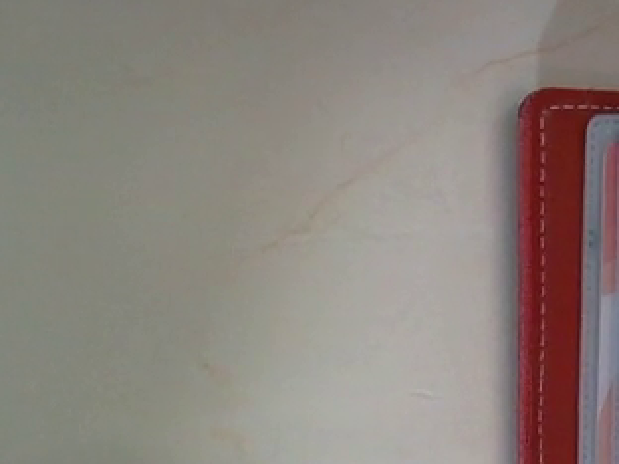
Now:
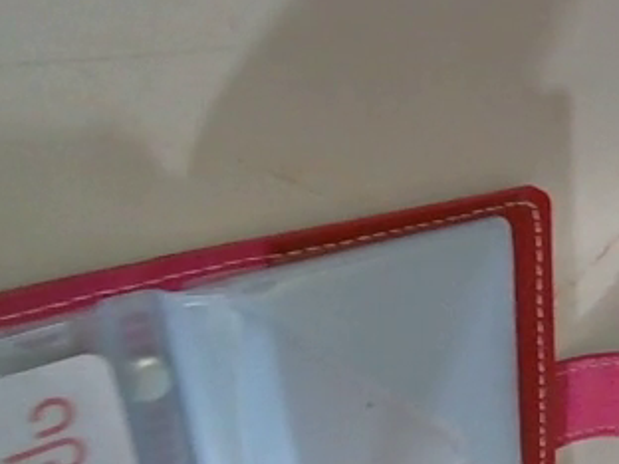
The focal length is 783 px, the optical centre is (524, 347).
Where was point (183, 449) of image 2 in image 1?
out of view
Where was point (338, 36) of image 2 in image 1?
out of view
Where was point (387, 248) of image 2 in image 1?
out of view
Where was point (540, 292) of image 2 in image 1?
out of view
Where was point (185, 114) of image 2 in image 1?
out of view
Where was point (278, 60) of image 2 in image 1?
out of view
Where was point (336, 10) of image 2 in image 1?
out of view
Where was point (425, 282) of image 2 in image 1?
out of view
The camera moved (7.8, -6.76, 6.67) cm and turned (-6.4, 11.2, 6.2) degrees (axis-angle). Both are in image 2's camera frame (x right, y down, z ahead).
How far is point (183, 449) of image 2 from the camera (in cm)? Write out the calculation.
Match in image 1: out of view, so can't triangulate
Depth ≈ 11.0 cm
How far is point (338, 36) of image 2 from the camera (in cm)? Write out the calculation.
Match in image 1: out of view, so can't triangulate
Depth ≈ 11.7 cm
